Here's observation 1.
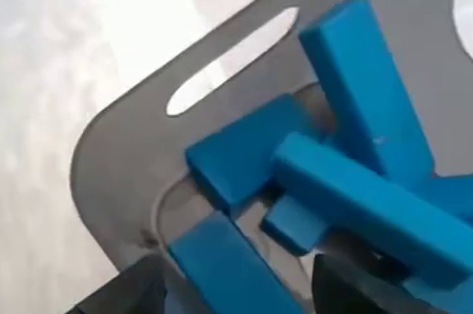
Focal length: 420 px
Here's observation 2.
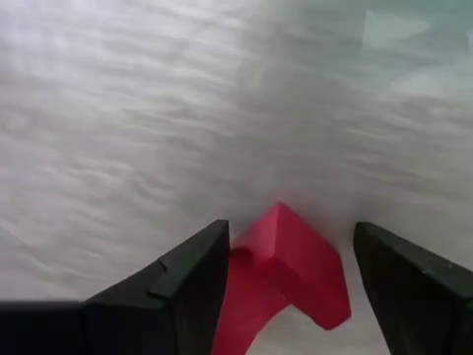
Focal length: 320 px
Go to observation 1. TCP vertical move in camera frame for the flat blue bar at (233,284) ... down
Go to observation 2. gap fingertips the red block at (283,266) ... 2.2 cm
